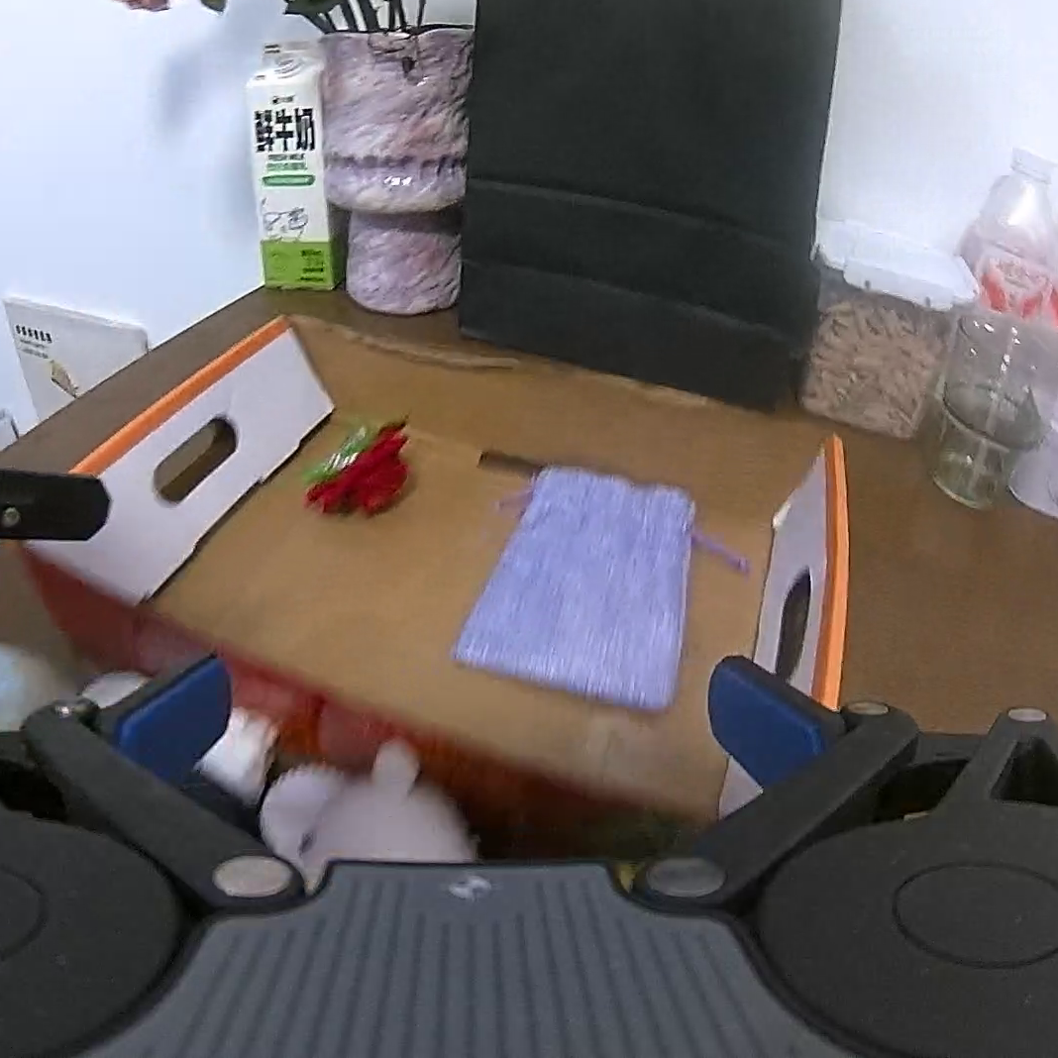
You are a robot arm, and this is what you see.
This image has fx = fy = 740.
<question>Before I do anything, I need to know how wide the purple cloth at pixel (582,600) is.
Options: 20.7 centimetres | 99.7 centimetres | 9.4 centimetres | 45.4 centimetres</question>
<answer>9.4 centimetres</answer>
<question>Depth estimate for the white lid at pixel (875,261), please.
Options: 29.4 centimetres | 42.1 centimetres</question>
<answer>42.1 centimetres</answer>
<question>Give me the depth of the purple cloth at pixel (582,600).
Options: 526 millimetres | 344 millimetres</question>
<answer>344 millimetres</answer>
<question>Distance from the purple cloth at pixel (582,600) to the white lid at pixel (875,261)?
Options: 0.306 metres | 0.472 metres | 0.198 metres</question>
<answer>0.306 metres</answer>
